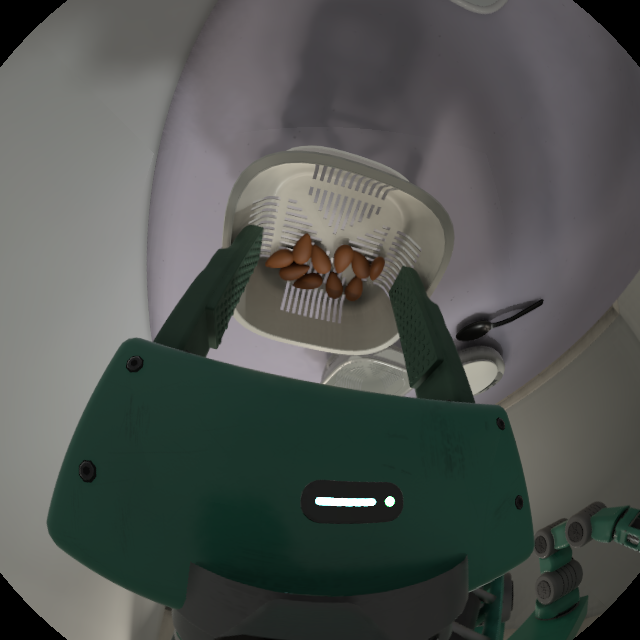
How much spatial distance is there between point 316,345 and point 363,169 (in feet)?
0.364

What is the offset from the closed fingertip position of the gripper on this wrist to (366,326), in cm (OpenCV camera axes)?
(2.7, 4.1, 3.4)

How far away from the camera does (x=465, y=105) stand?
124 mm

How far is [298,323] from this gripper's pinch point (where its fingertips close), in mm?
53

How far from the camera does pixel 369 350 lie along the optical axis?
6.44 inches

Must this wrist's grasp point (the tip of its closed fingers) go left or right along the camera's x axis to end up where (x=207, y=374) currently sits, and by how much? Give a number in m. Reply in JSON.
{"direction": "left", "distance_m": 0.029}

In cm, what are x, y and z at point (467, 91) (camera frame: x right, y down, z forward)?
(12.3, -19.1, 11.4)

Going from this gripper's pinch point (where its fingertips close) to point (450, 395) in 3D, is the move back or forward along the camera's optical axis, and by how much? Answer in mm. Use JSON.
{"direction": "back", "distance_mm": 64}

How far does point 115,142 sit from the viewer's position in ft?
0.338

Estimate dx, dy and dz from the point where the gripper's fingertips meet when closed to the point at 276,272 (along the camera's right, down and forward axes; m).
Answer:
(-0.038, 0.002, 0.033)

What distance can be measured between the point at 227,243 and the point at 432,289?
11.2 cm

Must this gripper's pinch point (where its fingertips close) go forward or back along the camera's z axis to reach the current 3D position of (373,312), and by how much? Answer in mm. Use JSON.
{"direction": "forward", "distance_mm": 36}

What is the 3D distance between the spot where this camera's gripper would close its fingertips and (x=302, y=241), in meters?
0.024

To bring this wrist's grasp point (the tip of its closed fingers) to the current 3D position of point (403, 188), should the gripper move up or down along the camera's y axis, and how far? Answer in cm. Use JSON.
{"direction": "up", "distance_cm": 2.0}

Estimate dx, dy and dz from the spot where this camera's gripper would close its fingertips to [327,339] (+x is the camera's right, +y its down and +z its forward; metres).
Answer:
(-0.001, 0.050, 0.026)

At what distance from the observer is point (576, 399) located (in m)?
1.200

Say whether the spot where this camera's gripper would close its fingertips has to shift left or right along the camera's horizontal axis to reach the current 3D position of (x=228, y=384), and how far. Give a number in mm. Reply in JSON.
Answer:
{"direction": "left", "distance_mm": 24}

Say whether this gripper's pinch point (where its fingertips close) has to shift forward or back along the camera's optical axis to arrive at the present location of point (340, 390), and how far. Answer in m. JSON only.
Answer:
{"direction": "back", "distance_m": 0.090}

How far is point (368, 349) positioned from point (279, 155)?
0.127m

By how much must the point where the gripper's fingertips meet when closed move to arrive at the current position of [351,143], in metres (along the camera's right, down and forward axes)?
(0.019, -0.108, 0.023)
